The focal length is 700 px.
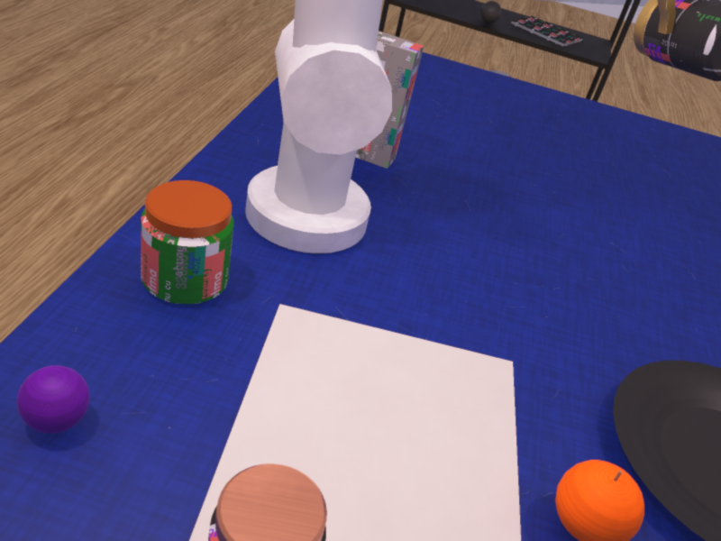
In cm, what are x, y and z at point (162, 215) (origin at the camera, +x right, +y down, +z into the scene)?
(-17.6, -4.9, 61.9)

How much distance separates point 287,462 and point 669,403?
38.6cm

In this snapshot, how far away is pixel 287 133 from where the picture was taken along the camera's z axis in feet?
2.416

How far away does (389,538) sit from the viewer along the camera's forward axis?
1.687ft

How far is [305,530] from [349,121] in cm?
43.1

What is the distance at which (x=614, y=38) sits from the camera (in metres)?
2.066

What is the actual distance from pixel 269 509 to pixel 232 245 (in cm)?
42.5

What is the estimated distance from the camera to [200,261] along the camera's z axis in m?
0.638

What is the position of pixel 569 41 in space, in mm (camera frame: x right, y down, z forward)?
(586, -644, 1958)

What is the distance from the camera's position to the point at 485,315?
0.750m

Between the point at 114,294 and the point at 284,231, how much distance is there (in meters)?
0.189

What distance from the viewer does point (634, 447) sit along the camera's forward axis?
2.026 feet

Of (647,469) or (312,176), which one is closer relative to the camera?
(647,469)

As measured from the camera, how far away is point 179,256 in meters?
0.629

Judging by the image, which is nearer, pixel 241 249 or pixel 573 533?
pixel 573 533

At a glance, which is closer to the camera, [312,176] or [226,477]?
[226,477]

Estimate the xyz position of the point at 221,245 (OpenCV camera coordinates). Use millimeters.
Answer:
(-129, -23, 645)

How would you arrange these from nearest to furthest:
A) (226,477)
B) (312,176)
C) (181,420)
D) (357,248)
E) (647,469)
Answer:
(226,477) → (181,420) → (647,469) → (312,176) → (357,248)

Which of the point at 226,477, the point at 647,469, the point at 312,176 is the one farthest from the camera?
the point at 312,176

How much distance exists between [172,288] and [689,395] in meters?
0.520

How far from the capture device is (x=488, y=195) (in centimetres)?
96.2

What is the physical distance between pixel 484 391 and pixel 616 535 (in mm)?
178

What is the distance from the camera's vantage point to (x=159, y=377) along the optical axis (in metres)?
0.596
